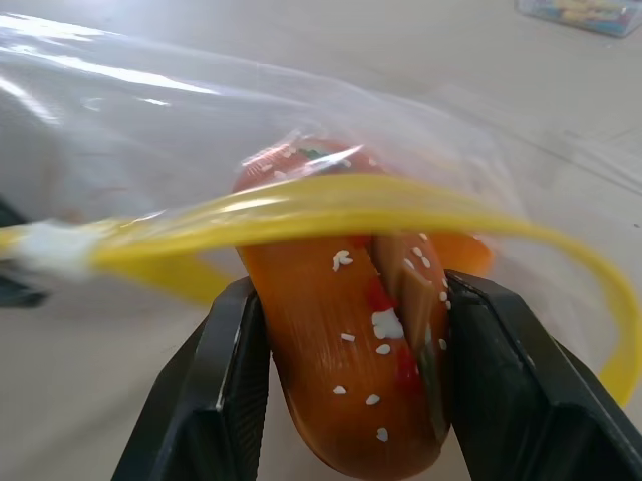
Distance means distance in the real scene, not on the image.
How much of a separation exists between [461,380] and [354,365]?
0.021 metres

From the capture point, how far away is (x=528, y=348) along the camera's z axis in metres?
0.062

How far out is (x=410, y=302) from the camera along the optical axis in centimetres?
7.1

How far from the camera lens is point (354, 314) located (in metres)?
0.069

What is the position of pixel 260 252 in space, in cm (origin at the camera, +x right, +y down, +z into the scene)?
(-1.0, 0.2, 7.4)

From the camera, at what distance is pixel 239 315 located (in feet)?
0.235

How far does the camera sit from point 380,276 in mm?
73

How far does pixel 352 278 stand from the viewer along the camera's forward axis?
0.231ft

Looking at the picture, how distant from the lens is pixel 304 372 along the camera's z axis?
0.070 m

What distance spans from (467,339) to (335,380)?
0.080 ft

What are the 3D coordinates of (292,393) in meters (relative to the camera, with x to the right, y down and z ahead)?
(-0.004, 0.029, 0.074)

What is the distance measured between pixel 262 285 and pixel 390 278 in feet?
0.078

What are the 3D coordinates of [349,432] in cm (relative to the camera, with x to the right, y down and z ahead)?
(0.6, 3.3, 6.8)

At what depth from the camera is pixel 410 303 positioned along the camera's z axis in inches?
2.78

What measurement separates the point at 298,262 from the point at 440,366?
0.033 metres

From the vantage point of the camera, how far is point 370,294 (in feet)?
0.229

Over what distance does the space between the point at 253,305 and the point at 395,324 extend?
2.7cm
